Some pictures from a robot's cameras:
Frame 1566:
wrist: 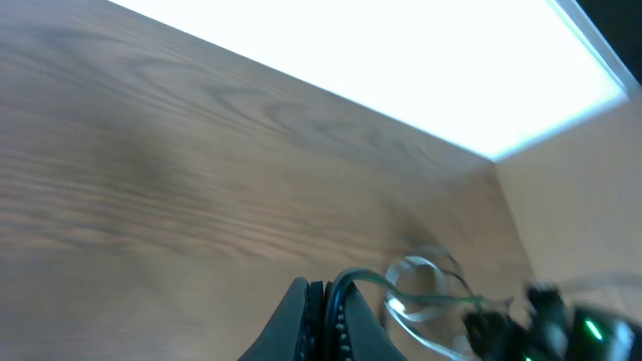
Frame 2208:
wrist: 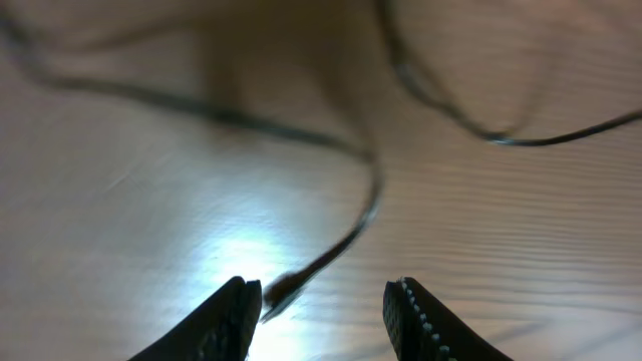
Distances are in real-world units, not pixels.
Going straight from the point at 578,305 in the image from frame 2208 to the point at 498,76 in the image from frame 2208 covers 177 millimeters.
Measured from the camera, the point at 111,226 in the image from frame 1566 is 341 millimeters away.
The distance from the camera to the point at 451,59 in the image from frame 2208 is 155 millimeters.
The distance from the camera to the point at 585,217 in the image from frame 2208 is 203 millimeters.
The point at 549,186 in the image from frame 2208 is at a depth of 190 millimeters.
